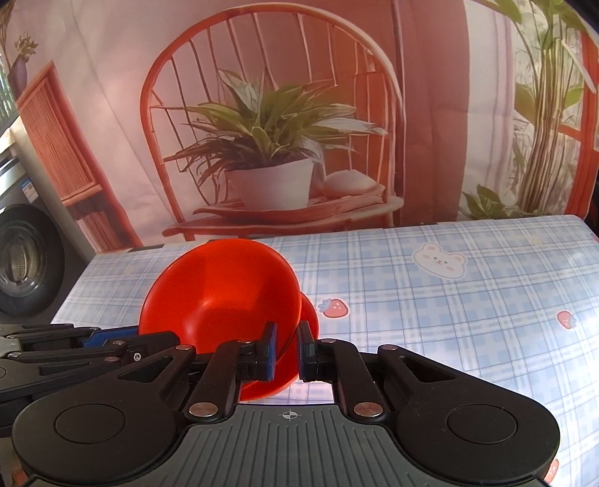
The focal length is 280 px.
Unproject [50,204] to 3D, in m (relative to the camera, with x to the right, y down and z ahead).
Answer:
(-1.138, -0.275, 0.976)

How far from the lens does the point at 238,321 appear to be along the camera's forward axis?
194 mm

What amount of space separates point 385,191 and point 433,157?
10.4 cm

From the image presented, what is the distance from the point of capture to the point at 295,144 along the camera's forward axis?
0.396 meters

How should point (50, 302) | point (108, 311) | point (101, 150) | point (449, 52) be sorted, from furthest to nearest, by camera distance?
point (50, 302)
point (101, 150)
point (108, 311)
point (449, 52)

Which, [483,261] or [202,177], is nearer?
[483,261]

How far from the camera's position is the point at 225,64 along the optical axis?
1.024 ft

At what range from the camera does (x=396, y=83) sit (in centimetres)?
31.1

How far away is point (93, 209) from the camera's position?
51.1 centimetres

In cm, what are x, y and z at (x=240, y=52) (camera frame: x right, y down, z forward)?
(-6.2, -28.4, 29.9)

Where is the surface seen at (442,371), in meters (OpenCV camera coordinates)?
(0.046, 0.032, 0.068)

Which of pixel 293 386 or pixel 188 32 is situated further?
pixel 188 32

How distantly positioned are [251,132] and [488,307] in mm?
388

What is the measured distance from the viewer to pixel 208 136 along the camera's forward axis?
0.397 meters

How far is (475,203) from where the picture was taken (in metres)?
0.429

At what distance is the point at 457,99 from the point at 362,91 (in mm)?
150

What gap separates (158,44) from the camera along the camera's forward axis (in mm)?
284

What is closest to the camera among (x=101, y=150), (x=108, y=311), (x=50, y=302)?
(x=108, y=311)

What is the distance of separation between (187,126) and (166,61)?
0.380 ft

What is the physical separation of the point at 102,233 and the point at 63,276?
0.794 m

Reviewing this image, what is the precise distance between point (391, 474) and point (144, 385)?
0.203ft

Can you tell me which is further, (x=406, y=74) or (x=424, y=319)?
(x=406, y=74)

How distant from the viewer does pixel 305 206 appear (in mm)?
467
